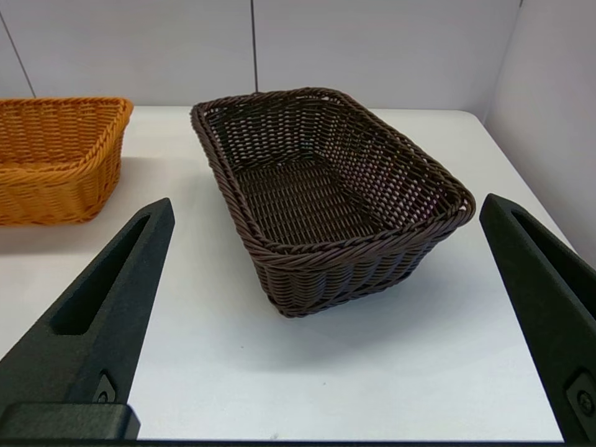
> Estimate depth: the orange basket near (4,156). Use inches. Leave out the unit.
20.9
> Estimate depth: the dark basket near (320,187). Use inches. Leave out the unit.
19.5
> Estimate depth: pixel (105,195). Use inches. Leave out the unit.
18.3
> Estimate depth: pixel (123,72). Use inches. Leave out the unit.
26.0
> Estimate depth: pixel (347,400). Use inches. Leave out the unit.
11.3
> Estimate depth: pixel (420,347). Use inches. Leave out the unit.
12.7
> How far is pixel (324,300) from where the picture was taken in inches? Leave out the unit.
13.2
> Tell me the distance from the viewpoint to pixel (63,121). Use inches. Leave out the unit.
20.0
